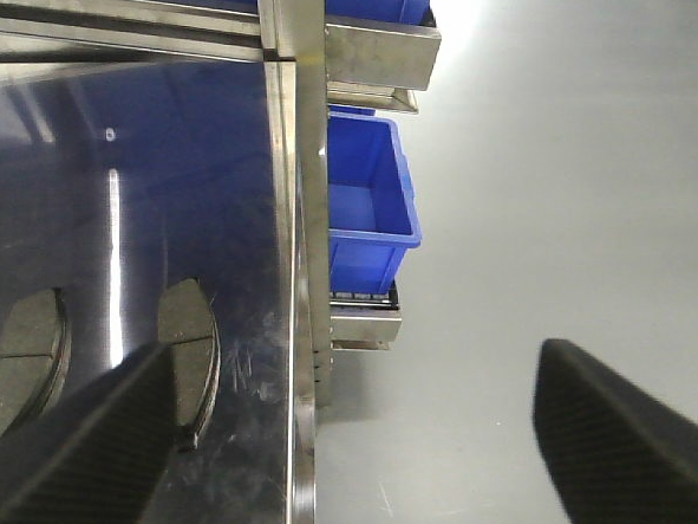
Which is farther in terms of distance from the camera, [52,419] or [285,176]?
[285,176]

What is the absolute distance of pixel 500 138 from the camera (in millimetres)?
2217

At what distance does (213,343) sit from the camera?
35.8 cm

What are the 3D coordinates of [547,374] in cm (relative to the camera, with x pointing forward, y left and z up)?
(11.9, -4.0, -2.3)

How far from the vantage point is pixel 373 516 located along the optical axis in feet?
3.810

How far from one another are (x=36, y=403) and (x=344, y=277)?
0.875 m

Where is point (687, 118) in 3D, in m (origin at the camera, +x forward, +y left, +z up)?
(2.383, -1.399, 0.591)

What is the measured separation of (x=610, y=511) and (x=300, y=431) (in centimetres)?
25.9

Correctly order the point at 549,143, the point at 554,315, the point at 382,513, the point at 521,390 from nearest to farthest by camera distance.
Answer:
the point at 382,513 → the point at 521,390 → the point at 554,315 → the point at 549,143

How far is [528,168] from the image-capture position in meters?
2.080

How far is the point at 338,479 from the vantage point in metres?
1.214

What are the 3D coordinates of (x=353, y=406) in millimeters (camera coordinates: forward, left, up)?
(1319, -11, -322)

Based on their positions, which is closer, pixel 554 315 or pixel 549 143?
pixel 554 315

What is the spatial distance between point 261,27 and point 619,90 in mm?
2367

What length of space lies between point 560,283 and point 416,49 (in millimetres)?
1149

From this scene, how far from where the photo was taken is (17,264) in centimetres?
41.0

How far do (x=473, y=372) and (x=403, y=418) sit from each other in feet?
0.688

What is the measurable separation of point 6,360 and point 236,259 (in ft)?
0.492

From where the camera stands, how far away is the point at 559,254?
1.753 meters

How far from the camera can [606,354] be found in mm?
1514

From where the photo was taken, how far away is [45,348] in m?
0.354

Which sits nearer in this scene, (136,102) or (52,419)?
(52,419)

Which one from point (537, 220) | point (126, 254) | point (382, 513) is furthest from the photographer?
point (537, 220)
